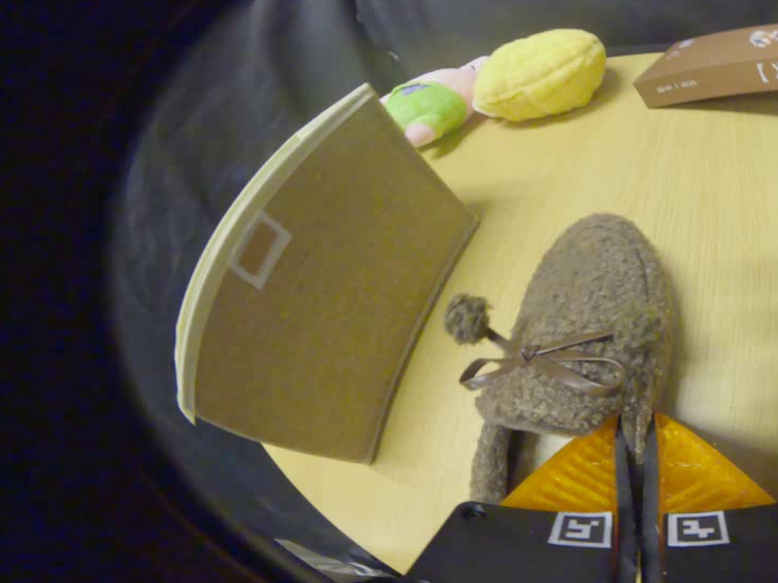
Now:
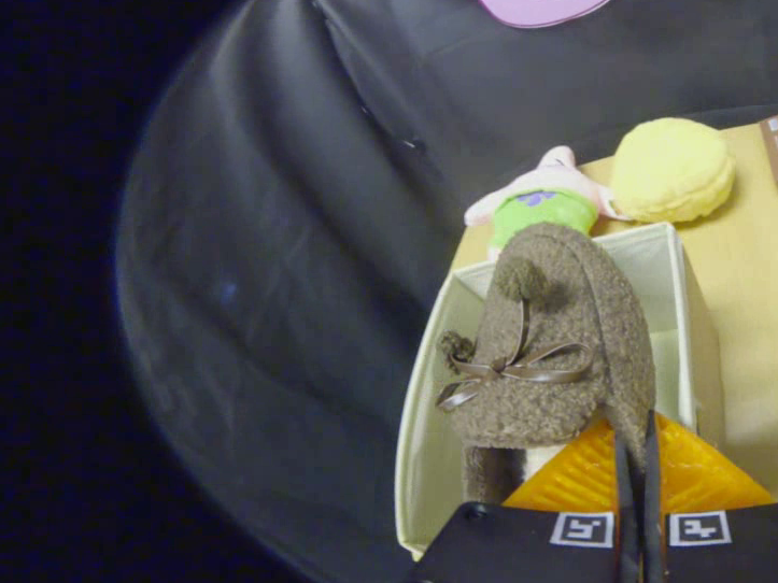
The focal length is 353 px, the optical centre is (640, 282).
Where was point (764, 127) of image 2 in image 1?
[673, 46]
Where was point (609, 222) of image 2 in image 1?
[482, 119]
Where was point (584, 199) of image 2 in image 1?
[454, 93]
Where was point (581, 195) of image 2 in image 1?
[452, 89]
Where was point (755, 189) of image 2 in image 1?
[624, 96]
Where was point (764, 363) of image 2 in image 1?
[496, 271]
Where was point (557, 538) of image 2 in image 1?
on the gripper
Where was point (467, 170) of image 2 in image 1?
hidden
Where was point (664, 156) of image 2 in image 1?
[516, 55]
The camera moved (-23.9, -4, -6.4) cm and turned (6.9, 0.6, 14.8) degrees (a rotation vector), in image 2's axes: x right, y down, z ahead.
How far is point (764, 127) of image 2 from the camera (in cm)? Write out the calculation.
Same point in image 1: (673, 46)
Lens distortion: too large to triangulate
Depth ≈ 48.1 cm
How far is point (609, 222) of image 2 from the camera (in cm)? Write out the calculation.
Same point in image 1: (482, 119)
Lens distortion: too large to triangulate
Depth ≈ 49.7 cm
